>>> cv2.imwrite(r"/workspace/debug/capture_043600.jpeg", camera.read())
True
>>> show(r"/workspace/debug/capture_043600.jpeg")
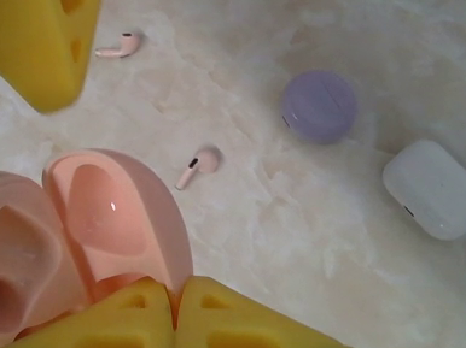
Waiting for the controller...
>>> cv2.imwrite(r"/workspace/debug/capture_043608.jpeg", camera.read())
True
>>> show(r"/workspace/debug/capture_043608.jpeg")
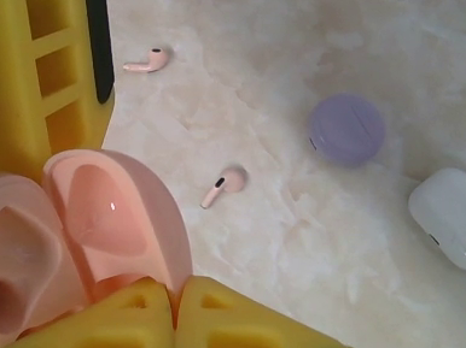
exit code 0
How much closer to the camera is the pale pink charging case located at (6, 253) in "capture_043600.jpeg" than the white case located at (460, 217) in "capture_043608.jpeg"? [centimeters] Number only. 20.6
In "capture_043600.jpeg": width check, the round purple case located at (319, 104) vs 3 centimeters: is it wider yes
